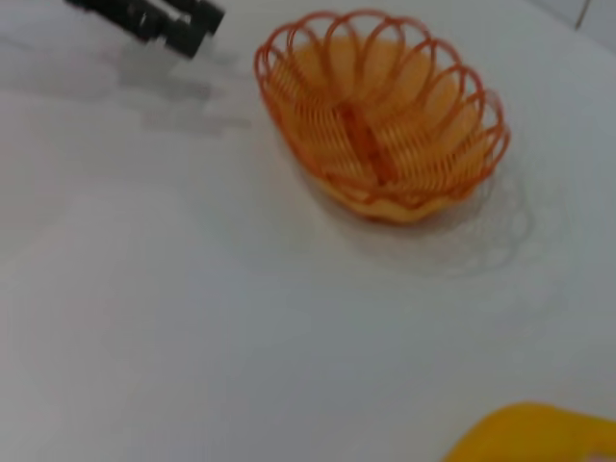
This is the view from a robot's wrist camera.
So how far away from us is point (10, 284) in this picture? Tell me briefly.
Roughly 284 millimeters.
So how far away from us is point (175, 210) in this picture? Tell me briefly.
Roughly 321 millimeters.
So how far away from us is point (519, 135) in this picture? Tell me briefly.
Roughly 377 millimeters.
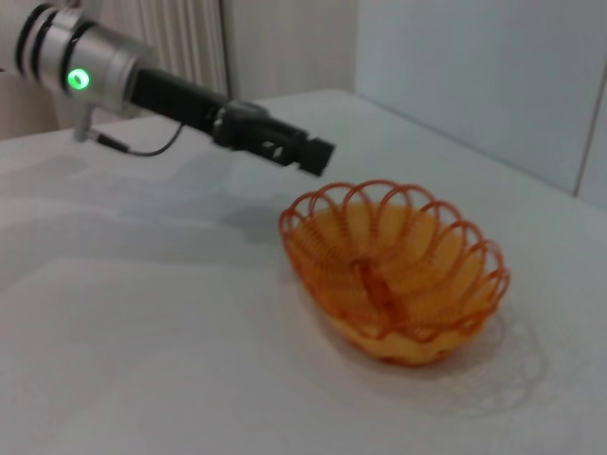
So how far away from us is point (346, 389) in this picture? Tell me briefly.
Roughly 314 millimeters.
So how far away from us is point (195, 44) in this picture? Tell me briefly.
Roughly 1894 millimeters.
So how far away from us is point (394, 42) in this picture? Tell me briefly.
Roughly 713 millimeters.
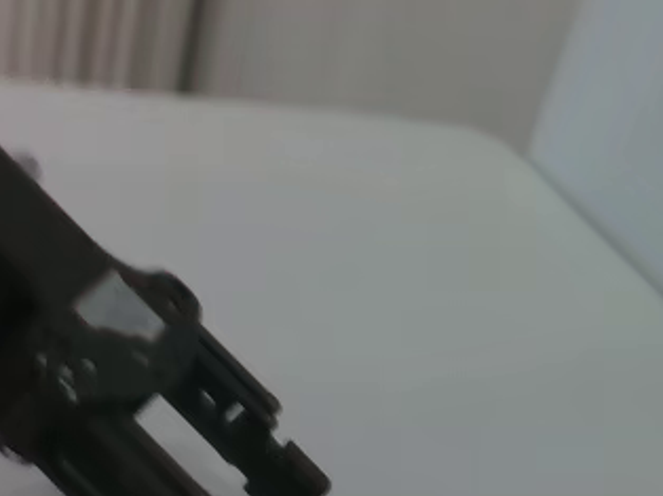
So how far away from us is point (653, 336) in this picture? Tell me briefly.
Roughly 588 millimeters.
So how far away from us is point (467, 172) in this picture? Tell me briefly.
Roughly 709 millimeters.
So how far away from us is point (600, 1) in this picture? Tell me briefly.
Roughly 691 millimeters.
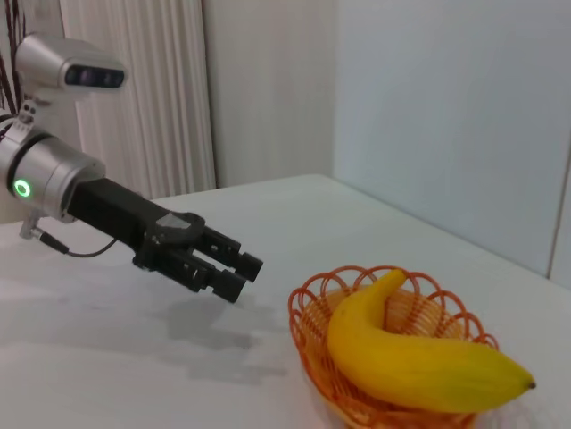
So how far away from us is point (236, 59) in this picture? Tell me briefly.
Roughly 1630 millimeters.
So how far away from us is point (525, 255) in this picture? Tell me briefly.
Roughly 533 millimeters.
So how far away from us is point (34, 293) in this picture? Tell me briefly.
Roughly 510 millimeters.
